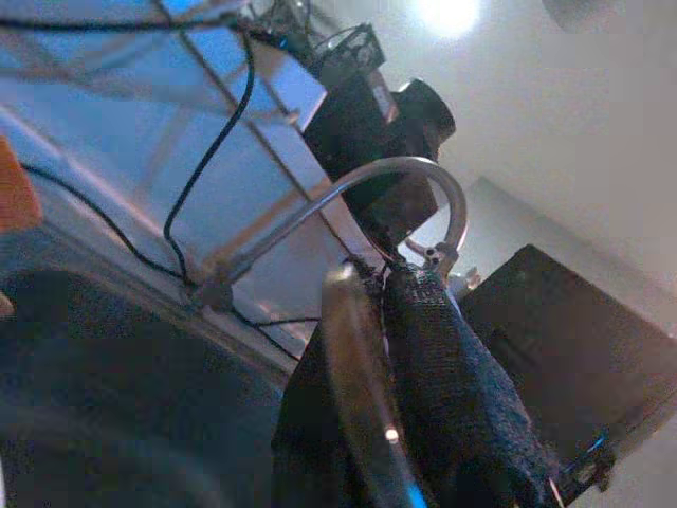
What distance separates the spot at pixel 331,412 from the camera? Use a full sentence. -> The z-distance from the camera to the spot at pixel 331,412 is 2.5 in.
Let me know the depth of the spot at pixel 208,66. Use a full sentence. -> The depth of the spot at pixel 208,66 is 15.7 in.
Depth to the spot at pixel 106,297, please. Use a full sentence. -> The estimated depth of the spot at pixel 106,297 from the camera is 15.7 in.
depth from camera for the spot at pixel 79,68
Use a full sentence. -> The spot at pixel 79,68 is at a depth of 14.0 in.
